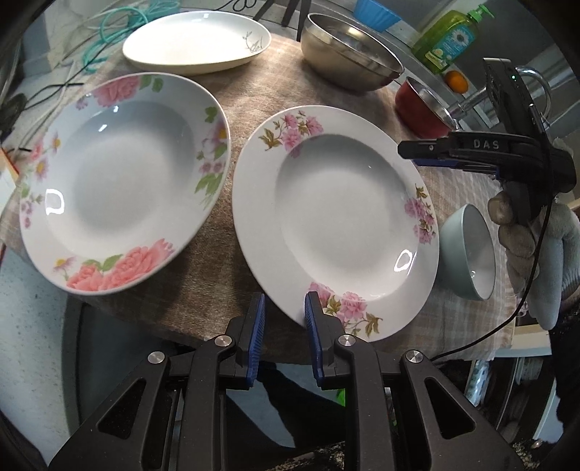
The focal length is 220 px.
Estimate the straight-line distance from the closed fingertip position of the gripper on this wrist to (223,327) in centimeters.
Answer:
4.8

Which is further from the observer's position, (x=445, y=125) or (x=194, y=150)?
(x=445, y=125)

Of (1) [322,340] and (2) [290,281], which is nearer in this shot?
(1) [322,340]

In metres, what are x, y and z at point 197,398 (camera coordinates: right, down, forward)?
(-0.025, 0.045, 0.049)

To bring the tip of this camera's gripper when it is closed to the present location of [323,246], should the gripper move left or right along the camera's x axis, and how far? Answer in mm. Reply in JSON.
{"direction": "right", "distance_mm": 28}

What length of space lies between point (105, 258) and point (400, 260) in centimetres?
23.0

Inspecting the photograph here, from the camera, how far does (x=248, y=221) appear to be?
0.131m

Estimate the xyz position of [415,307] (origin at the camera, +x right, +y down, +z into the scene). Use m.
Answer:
(0.112, 0.057, 0.163)

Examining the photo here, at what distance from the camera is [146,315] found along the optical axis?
0.399ft

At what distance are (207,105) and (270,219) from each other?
10.0 centimetres

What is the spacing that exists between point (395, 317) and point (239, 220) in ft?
0.453

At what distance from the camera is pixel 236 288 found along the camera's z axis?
14.7 centimetres

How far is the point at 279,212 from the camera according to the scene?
15.2 cm

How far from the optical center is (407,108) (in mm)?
245

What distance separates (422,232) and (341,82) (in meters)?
0.199

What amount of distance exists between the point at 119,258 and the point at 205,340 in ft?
0.251

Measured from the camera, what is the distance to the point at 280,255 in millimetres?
136

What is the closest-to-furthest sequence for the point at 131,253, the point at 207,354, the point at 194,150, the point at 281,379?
the point at 207,354
the point at 131,253
the point at 194,150
the point at 281,379

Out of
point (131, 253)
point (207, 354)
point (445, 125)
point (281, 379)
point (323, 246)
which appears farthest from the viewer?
point (281, 379)

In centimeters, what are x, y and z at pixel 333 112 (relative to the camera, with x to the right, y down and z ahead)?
(4.4, -12.0, 18.1)

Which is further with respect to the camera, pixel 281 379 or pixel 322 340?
pixel 281 379

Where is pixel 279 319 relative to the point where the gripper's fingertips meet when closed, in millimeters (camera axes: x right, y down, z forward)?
(-5, 20, 21)

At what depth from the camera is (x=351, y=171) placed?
195 millimetres

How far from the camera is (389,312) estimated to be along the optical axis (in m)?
0.155

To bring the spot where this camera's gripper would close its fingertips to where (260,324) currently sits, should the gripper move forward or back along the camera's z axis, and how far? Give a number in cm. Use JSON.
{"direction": "back", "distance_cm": 3.5}

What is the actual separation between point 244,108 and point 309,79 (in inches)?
4.34

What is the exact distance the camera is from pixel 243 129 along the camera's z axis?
0.174 m
